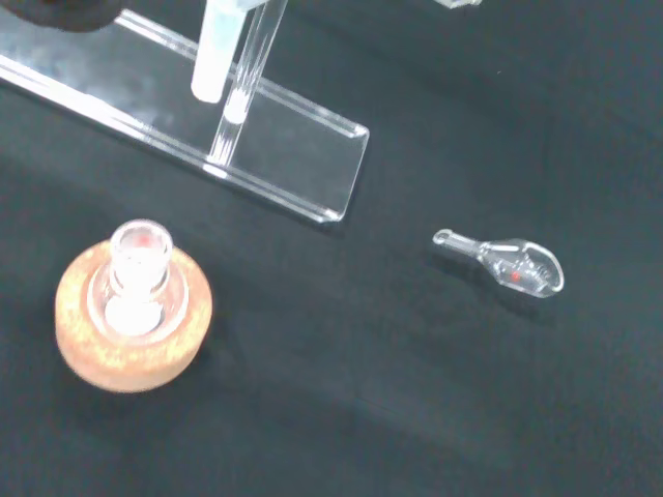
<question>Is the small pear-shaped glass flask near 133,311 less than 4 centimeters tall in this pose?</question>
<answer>no</answer>
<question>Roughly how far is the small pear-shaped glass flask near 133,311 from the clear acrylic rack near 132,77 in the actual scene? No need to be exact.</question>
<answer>20 centimeters</answer>
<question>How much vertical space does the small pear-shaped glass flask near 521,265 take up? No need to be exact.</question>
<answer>2 centimeters</answer>
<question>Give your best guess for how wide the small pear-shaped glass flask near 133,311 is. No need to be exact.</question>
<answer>8 centimeters</answer>
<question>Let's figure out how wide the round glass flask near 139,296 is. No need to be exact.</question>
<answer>5 centimeters</answer>
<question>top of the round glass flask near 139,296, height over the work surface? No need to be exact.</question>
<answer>9 centimeters</answer>
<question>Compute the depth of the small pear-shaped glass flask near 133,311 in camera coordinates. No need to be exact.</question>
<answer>32 centimeters</answer>
